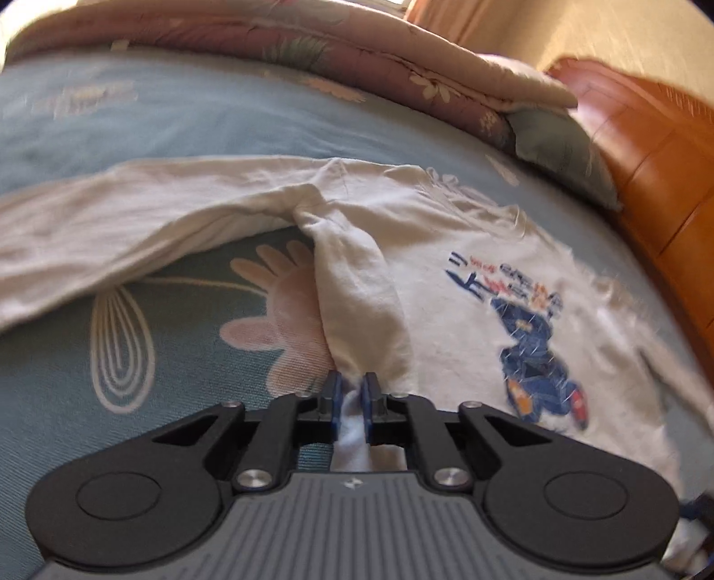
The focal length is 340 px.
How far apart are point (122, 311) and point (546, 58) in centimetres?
219.8

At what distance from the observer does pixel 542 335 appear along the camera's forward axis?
0.26 m

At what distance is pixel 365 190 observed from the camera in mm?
315

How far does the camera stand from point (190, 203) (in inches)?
8.22

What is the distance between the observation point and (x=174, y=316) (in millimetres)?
150

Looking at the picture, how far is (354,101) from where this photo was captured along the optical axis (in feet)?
1.94

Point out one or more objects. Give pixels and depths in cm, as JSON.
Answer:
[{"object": "shirt", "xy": [446, 322], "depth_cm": 22.1}]

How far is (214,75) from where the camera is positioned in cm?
45.9

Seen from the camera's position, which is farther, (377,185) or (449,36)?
(449,36)

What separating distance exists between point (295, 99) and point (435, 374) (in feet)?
1.56

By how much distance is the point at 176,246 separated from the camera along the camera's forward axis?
0.16 metres

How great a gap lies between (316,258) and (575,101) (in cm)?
107.1

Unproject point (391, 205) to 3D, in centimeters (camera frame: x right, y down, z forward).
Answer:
(3.1, -7.5, 29.0)

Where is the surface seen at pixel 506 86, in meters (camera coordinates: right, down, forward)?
(0.420, -0.574, 0.743)

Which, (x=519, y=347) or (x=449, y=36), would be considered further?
(x=449, y=36)

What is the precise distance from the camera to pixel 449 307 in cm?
23.4

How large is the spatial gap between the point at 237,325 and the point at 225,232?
6.1 cm

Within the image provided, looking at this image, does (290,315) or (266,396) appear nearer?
(266,396)
